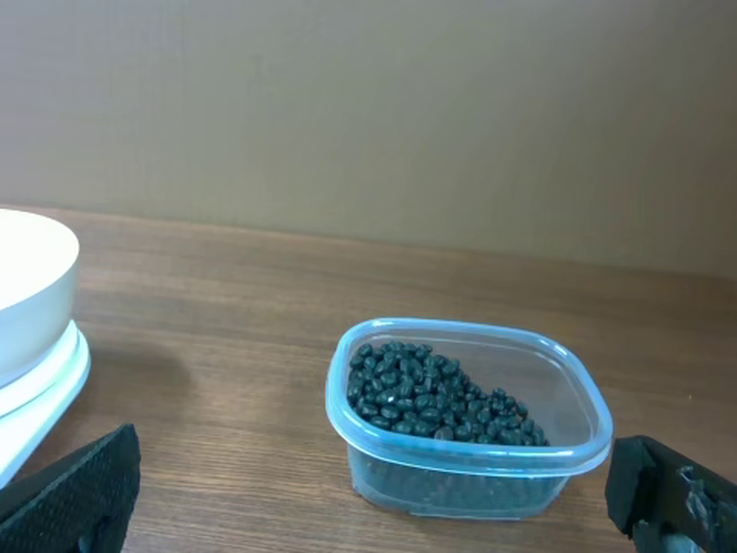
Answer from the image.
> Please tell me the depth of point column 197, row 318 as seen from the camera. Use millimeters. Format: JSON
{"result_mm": 447}
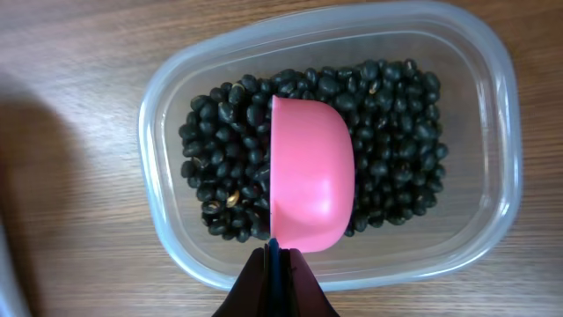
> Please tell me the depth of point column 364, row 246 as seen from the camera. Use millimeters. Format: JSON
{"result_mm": 198}
